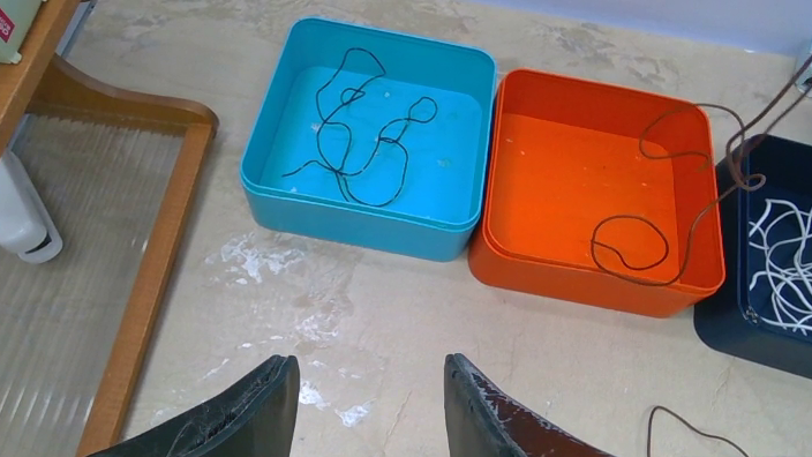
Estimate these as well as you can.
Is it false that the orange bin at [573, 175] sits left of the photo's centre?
yes
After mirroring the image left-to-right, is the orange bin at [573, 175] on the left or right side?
left
